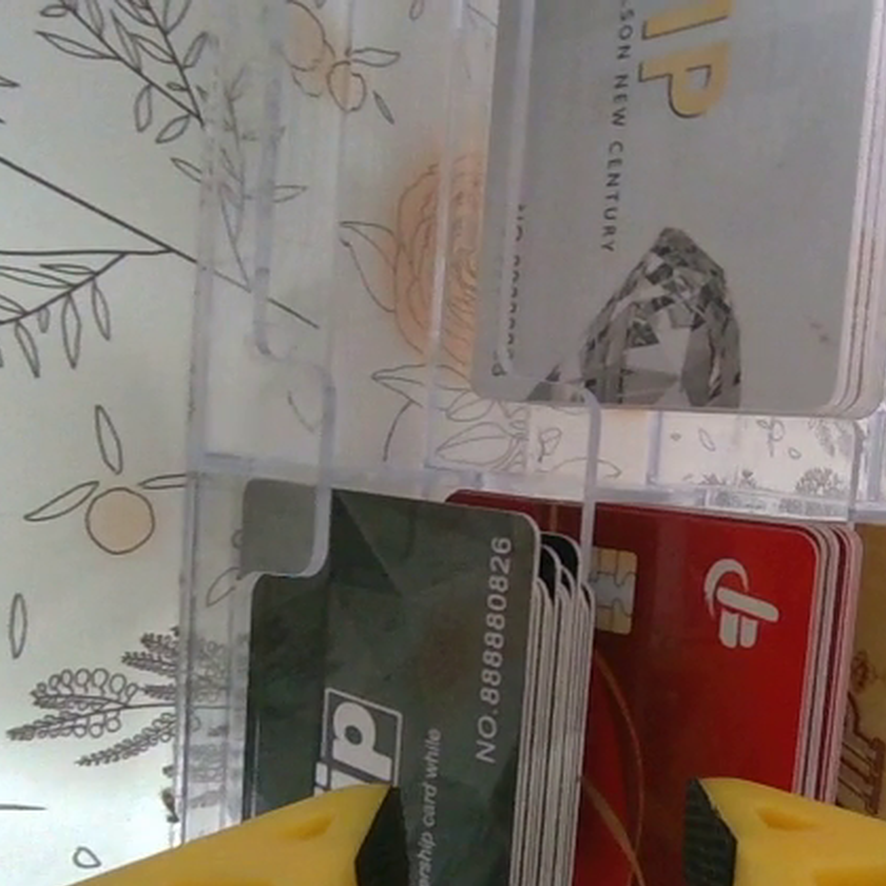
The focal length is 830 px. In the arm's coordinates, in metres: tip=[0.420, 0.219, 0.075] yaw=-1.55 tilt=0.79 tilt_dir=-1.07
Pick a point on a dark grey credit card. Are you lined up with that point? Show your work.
Dark grey credit card: pixel (387, 659)
Spot straight below the gripper: (519, 806)
Gap right in the picture ≈ -0.006 m
Gap up in the picture ≈ 0.014 m
Picture right, in the arm's axes = (cos(yaw), sin(yaw)) = (cos(-1.55), sin(-1.55)) = (0.021, -1.000)
Picture up, in the arm's axes = (-sin(yaw), cos(yaw)) = (1.000, 0.021)
Move = gap right * picture right + gap up * picture up = -0.006 * (0.021, -1.000) + 0.014 * (1.000, 0.021) = (0.014, 0.006) m
New position = tip + move = (0.420, 0.219) + (0.014, 0.006) = (0.434, 0.225) m
Distance to move = sqrt(0.014^2 + 0.006^2) = 0.015 m
Lined up (within 0.02 m)? 0.015 < 0.02, so yes
